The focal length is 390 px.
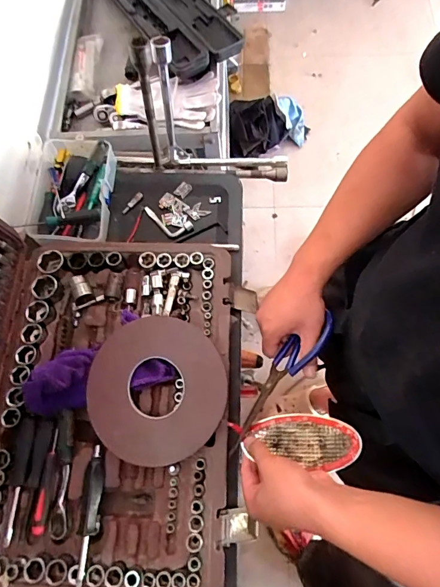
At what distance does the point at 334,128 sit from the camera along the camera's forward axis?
165.1 cm

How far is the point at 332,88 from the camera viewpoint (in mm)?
1679

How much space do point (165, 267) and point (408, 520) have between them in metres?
0.428

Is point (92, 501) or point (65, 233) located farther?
point (65, 233)

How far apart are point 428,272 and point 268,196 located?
4.068 ft

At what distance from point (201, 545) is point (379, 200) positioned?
46.3cm

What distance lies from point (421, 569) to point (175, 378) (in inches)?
13.34

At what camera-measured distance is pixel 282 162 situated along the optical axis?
0.745 meters

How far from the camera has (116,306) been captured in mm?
608

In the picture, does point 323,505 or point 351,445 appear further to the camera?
point 351,445

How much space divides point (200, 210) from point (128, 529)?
489 mm

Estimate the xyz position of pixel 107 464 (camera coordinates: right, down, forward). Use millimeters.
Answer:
(-148, 225, 535)

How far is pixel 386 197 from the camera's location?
0.464 m

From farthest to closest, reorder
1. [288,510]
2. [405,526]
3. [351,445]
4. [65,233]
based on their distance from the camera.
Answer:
[65,233] > [351,445] > [288,510] > [405,526]

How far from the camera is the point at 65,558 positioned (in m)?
0.506

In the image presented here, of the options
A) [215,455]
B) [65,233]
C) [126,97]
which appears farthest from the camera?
[126,97]

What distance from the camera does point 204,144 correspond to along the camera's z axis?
80.3 centimetres

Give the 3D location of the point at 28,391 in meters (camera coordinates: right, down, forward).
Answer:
(-0.247, 0.125, 0.517)

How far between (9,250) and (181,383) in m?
0.333

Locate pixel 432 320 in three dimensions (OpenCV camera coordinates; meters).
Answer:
(0.173, 0.022, 0.322)

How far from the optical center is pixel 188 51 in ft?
2.642

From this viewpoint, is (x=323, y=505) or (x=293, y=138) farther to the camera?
(x=293, y=138)

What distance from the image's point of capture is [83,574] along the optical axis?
1.580ft
